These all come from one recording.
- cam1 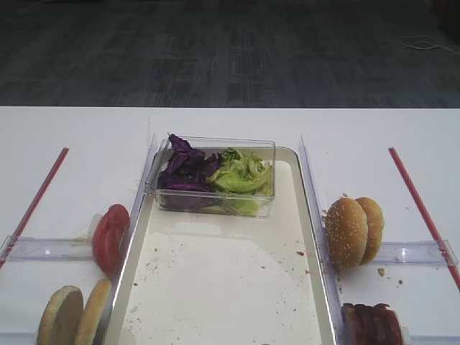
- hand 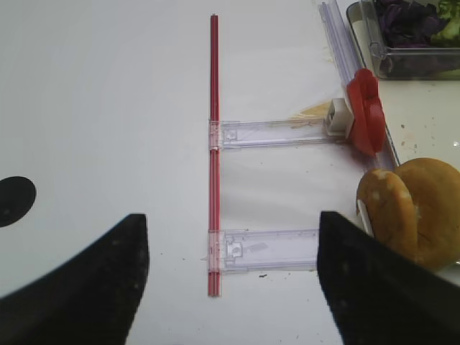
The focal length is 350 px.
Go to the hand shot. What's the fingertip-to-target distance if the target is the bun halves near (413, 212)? Looks like 17.9 cm.
